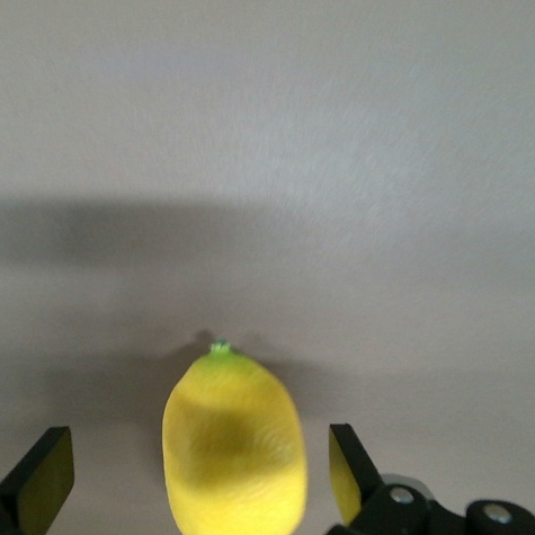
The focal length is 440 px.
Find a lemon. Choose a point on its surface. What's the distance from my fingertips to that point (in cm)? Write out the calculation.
Where the fingertips would meet: pixel (201, 430), depth ~ 16.4 cm
Lemon: pixel (233, 447), depth ~ 15.4 cm
Forward = object depth - fingertip depth = 15.4 - 16.4 = -1.0 cm
Right of the fingertips ~ 1.2 cm
Down from the fingertips ~ 0.2 cm
Distance = sqrt(forward**2 + right**2 + down**2) = sqrt((-1.0)**2 + 1.2**2 + 0.2**2) = 1.6 cm
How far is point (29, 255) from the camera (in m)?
0.202
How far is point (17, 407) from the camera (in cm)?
21.4
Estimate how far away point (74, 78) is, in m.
0.189
